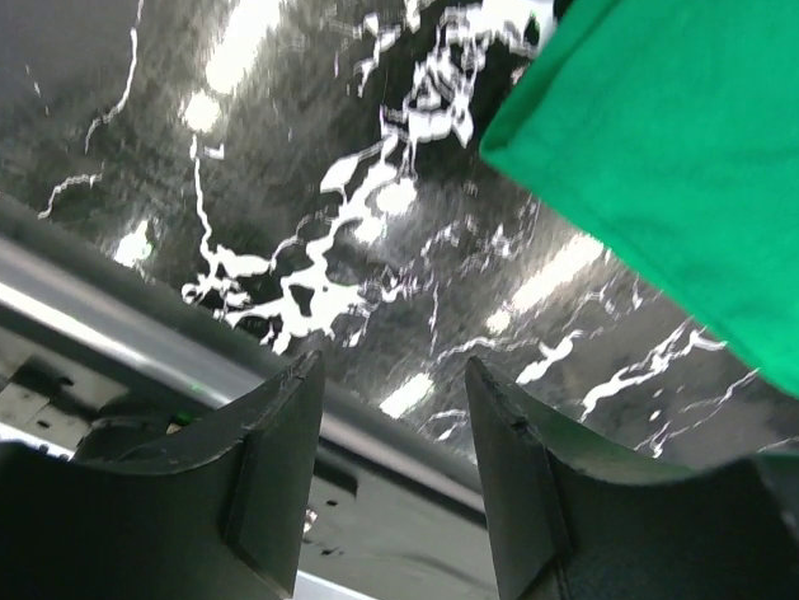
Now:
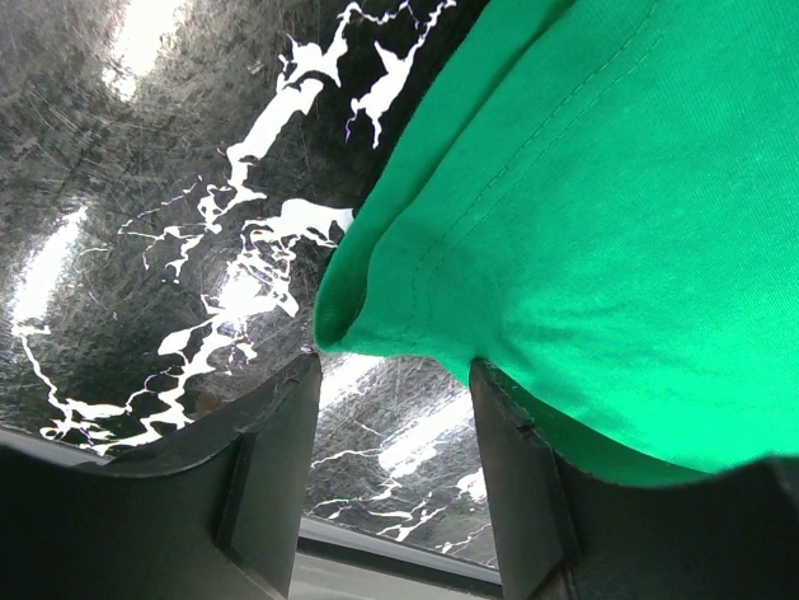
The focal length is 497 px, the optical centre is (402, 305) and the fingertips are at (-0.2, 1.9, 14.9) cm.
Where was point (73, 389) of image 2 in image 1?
[226, 233]
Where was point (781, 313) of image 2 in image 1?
out of view
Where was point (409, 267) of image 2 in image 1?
[599, 84]
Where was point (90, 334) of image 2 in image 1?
[261, 159]
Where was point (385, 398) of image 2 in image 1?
[535, 264]
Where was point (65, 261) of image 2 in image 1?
[260, 58]
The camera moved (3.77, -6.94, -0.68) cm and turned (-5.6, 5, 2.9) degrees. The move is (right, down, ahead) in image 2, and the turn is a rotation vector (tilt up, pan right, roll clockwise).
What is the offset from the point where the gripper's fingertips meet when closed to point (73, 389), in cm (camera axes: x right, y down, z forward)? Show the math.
In image 1: (226, 233)
Lens distortion: small
Corrected for the turn = (226, 233) rotated by (5.6, -5, -2.9) degrees = (167, 190)
Shift in y = 190 − 389 = -199 px
Pixels from centre = 190 − 305 = -115 px
Depth = (focal length × move down − pixels from centre × move ahead) / shift = (497 × (-6.94) − (-115) × (-0.68)) / (-199) = (-3449.18 − 78.2) / (-199) = -3527.38 / (-199) = 17.7 cm
Right of the camera ≈ -11.9 cm
Down from the camera ≈ 3.0 cm
Offset = (right, down, depth) − fingertips = (-11.9, 3.0, 17.7) − (-0.2, 1.9, 14.9) = (-11.7, 1.1, 2.8) cm
Between the fingers? no
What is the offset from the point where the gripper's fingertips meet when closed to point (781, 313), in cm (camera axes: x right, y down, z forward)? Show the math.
In image 1: out of view, so can't triangulate
Depth by eye ≈ 16.2 cm
Right of the camera ≈ 12.6 cm
Down from the camera ≈ 0.2 cm
Offset = (right, down, depth) − fingertips = (12.6, 0.2, 16.2) − (-0.2, 1.9, 14.9) = (12.8, -1.7, 1.3) cm
Between the fingers? no
